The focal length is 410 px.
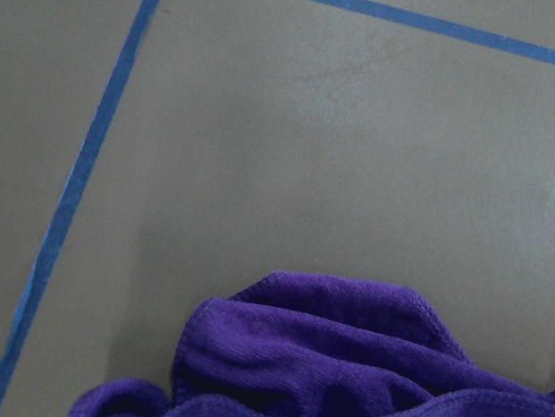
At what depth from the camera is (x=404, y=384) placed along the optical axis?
196 mm

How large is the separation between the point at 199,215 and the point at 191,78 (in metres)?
0.089

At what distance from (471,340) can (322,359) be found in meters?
0.090

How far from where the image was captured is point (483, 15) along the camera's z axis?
0.278 metres

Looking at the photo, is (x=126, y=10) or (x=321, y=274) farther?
(x=126, y=10)

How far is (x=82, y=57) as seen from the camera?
0.854 ft

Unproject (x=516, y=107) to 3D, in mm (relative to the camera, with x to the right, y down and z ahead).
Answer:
(152, -64, 262)

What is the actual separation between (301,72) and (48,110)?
0.517 ft

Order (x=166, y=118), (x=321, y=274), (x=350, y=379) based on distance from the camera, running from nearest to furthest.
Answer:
1. (x=350, y=379)
2. (x=321, y=274)
3. (x=166, y=118)

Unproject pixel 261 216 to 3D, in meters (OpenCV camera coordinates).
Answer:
(-0.009, 0.004, 0.239)

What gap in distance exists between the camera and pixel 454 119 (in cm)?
25.8

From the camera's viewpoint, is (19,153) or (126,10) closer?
(19,153)

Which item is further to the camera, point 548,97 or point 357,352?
point 548,97

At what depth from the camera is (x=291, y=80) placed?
261mm

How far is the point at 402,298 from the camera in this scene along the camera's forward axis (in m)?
0.220

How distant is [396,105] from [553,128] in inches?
3.97

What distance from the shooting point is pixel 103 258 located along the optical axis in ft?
0.755

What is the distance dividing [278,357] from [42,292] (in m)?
0.134

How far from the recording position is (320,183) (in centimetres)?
24.5

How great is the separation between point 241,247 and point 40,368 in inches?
4.79

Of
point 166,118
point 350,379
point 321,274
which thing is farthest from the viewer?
point 166,118

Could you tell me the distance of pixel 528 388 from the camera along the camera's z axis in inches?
8.47

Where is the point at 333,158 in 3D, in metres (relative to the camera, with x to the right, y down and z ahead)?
(0.034, -0.030, 0.249)
